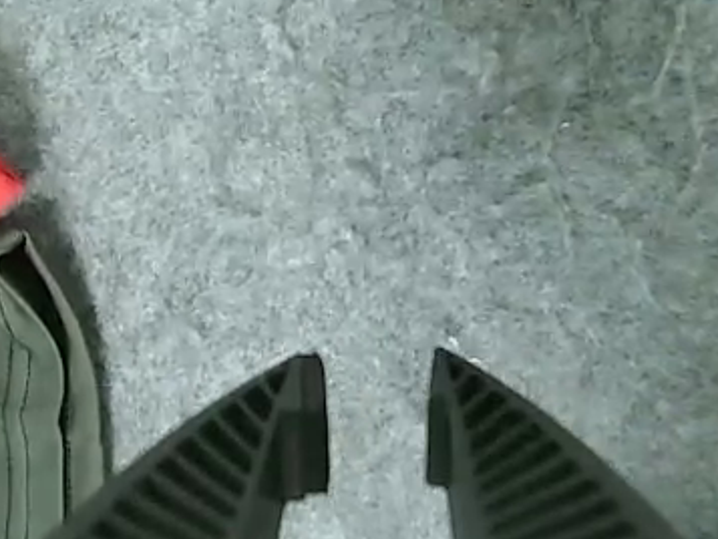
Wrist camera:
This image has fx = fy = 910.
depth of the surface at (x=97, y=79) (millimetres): 257
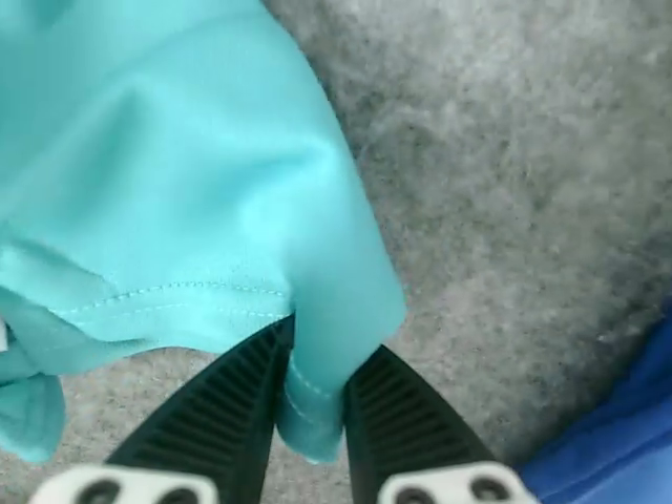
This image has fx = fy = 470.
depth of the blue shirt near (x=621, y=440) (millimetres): 146
